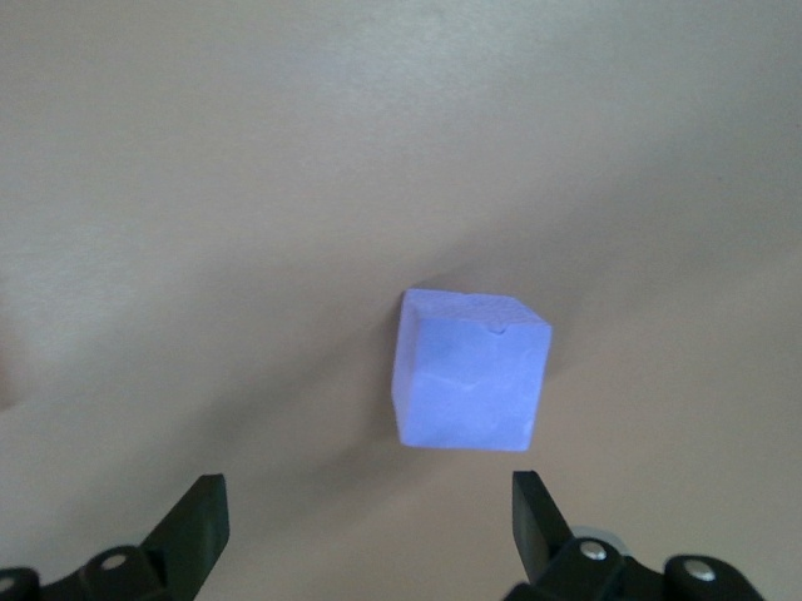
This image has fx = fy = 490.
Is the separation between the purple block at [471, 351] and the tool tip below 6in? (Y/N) Y
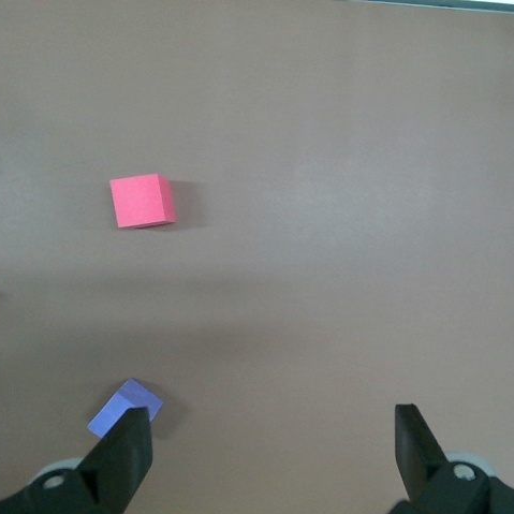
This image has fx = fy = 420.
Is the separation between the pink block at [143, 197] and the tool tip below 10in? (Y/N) N
